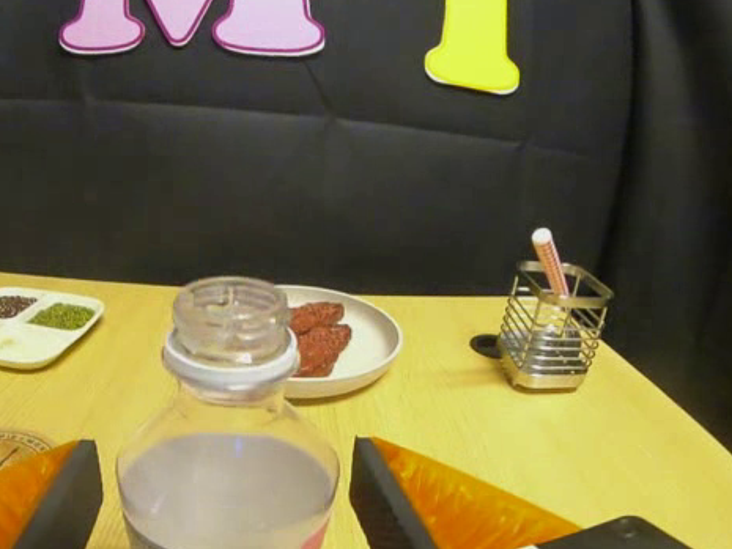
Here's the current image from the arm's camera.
[request] How much distance separates the camera from the spot at pixel (x=277, y=60)? Answer in centimetres. Format: JSON
[reply] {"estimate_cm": 57.6}
[request] Identify whichever of the spot at pixel (x=388, y=21) and the spot at pixel (x=203, y=460) lies farther from the camera. Format: JSON
[reply] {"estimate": "spot at pixel (x=388, y=21)"}
[request] Depth of the spot at pixel (x=493, y=41) from the viewer? Answer in centimetres. Format: JSON
[reply] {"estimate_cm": 64.4}
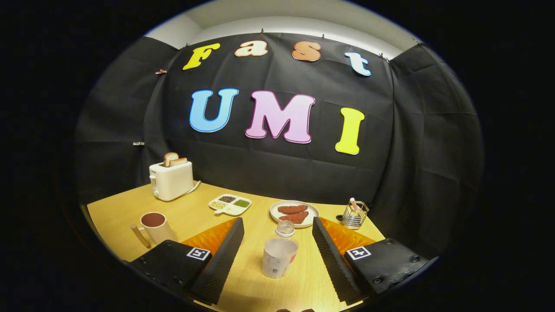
[request] How much distance separates the camera from the spot at pixel (x=219, y=69)? Answer in centimetres. Format: JSON
[reply] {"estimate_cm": 67.3}
[request] Identify whichever of the spot at pixel (x=216, y=169) and the spot at pixel (x=212, y=209) lies farther from the camera. Format: JSON
[reply] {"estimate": "spot at pixel (x=216, y=169)"}
[request] Depth of the spot at pixel (x=288, y=71) from the viewer? Answer in centimetres. Format: JSON
[reply] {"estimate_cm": 66.9}
